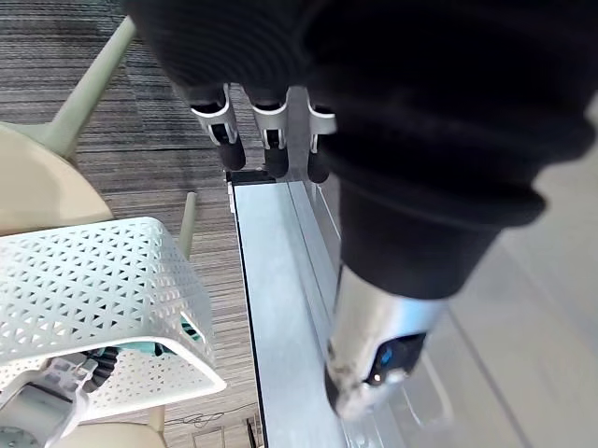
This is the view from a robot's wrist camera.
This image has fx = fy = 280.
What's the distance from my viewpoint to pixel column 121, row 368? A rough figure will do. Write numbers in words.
forty-two centimetres
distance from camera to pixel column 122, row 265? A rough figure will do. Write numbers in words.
twenty-eight centimetres
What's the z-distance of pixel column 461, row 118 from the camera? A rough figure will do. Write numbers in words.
five centimetres
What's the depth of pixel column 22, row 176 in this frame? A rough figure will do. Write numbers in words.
twenty-four centimetres
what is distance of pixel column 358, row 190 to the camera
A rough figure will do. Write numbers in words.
six centimetres
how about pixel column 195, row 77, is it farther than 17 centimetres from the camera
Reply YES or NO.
NO
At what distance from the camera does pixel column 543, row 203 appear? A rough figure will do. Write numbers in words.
six centimetres
